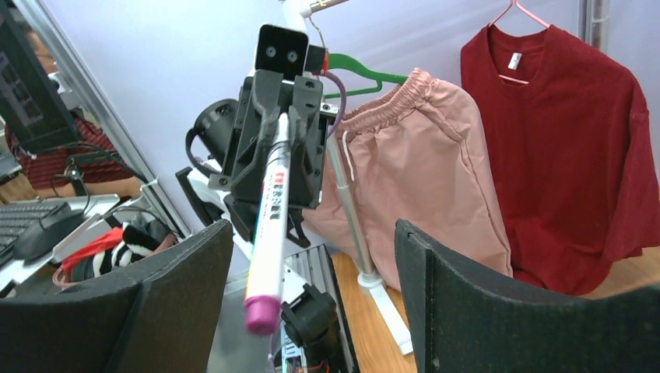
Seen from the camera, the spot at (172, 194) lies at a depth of 77.9 centimeters.
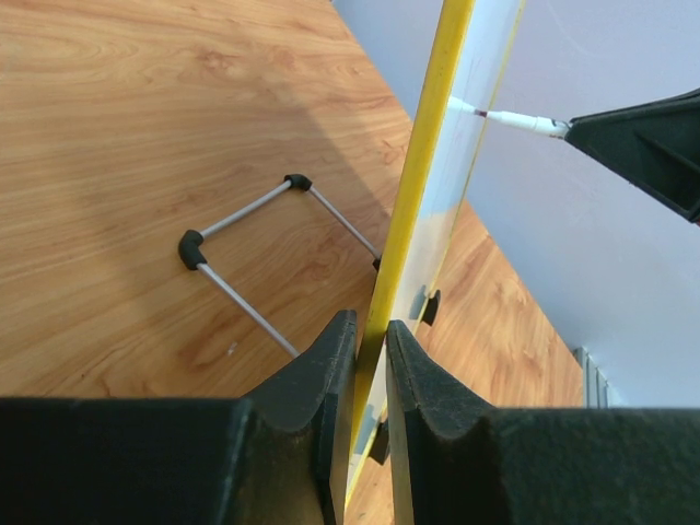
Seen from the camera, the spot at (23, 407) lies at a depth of 3.5 centimeters.
